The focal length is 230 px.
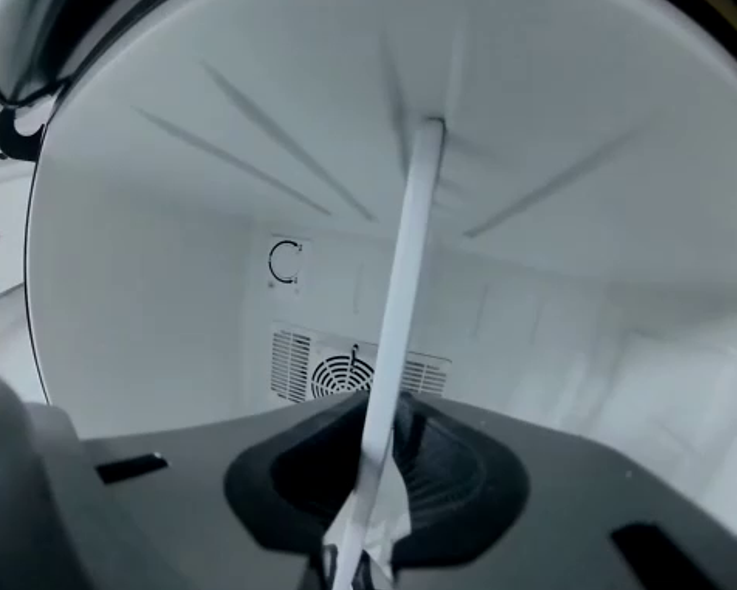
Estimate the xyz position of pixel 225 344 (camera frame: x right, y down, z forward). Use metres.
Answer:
(-0.169, 0.060, 0.252)

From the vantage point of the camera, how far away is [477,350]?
0.219 meters

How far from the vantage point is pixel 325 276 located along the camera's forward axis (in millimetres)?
240

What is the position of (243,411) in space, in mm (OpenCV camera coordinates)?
(-163, 153, 272)

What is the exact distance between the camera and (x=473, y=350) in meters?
0.220

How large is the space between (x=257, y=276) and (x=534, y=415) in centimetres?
34.9

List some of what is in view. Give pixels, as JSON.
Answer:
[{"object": "liner", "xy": [194, 270]}]

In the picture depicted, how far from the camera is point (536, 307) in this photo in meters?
0.200

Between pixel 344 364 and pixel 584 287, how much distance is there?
26.4 centimetres

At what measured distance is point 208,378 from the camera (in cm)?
23.1

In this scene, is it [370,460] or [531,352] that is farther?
[531,352]

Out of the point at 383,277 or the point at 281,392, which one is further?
the point at 281,392

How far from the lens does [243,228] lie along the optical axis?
24.0 cm

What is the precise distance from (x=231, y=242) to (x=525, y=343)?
12.87 inches

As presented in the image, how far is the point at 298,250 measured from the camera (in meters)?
0.243

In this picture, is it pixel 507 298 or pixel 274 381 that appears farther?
pixel 274 381

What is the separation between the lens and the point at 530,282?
7.83 inches
